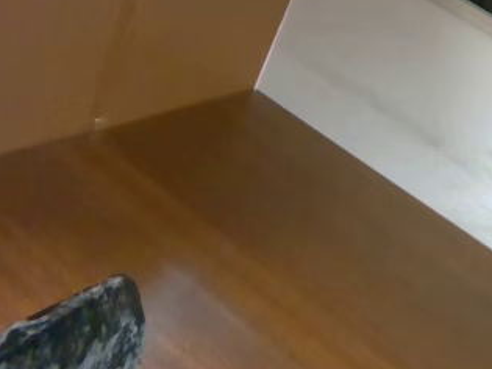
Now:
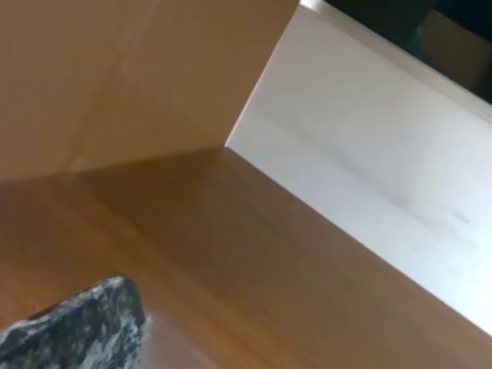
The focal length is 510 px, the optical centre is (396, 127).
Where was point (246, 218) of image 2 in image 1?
[275, 165]
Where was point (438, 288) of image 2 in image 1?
[475, 228]
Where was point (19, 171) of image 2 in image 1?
[42, 134]
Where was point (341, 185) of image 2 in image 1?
[373, 126]
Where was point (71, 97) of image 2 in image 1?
[81, 58]
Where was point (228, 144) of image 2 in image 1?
[258, 87]
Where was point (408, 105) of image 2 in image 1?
[439, 40]
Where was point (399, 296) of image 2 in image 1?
[434, 238]
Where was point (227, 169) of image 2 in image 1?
[257, 114]
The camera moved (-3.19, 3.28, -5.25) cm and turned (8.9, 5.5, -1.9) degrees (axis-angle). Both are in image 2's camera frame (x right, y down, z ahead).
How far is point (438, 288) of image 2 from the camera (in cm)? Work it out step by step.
In image 1: (475, 228)
Lens distortion: small
Corrected for the turn = (475, 228) rotated by (-8.9, -5.5, 1.9) degrees = (423, 314)
Shift in y = 314 - 288 = 26 px
Pixels from centre = 314 - 127 = 187 px
Depth = (focal length × move down - pixels from centre × move ahead) / shift = (510 × 3.28 - 187 × (-5.25)) / 26 = (1672.8 - (-981.75)) / 26 = 2654.55 / 26 = 102.1 cm
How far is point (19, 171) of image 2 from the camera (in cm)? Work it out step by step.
In image 1: (42, 134)
Lens distortion: too large to triangulate
Estimated depth ≈ 64.5 cm
